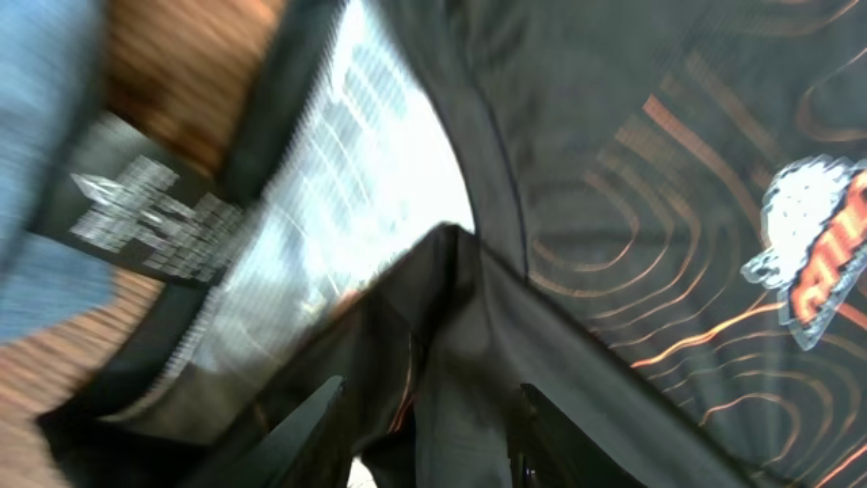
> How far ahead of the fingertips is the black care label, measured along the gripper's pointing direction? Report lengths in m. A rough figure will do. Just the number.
0.02
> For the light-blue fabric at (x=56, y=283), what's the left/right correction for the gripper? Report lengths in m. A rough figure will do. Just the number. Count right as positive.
-0.08
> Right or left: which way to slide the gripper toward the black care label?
left
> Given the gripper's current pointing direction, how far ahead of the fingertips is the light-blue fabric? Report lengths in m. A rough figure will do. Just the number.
0.01
